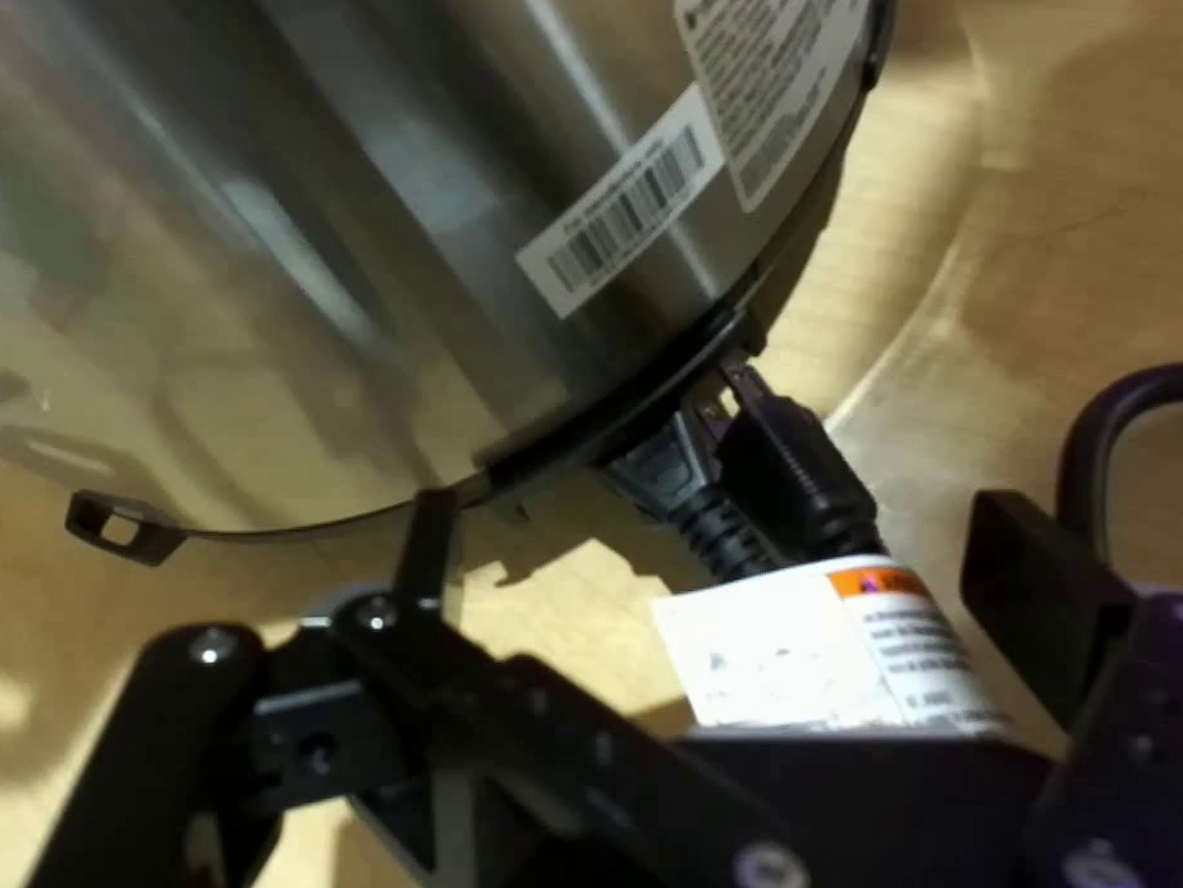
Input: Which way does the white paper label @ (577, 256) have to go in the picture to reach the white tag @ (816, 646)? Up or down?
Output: down
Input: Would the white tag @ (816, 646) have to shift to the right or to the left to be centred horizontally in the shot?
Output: left
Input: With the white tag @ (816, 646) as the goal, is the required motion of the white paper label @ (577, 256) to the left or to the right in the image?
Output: right
